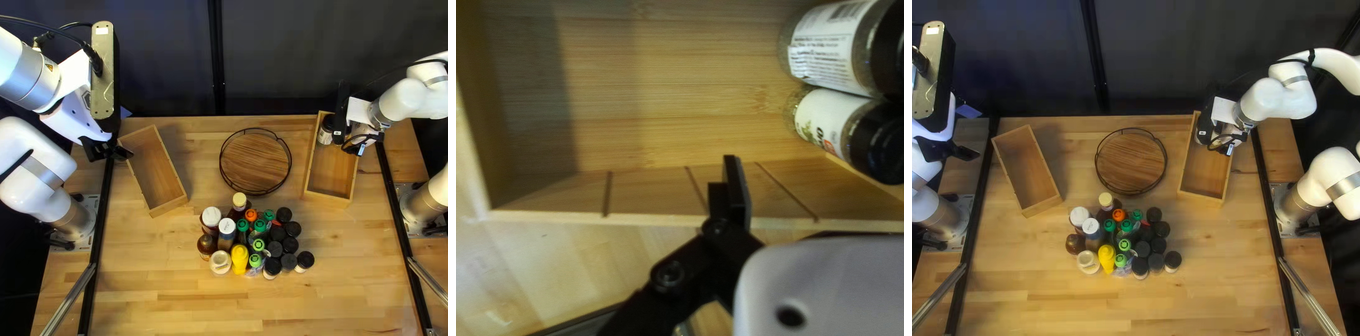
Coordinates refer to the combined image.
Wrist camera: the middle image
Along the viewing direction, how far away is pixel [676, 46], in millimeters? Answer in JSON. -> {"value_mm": 234}
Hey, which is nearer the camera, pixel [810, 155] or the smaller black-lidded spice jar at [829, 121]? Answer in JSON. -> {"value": "smaller black-lidded spice jar at [829, 121]"}
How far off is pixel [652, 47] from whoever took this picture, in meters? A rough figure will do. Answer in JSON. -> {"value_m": 0.23}
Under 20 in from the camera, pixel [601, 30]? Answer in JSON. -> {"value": true}
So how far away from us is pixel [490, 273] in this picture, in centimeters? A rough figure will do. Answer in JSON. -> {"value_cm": 29}
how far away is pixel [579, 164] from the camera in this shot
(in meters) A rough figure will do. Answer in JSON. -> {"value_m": 0.26}
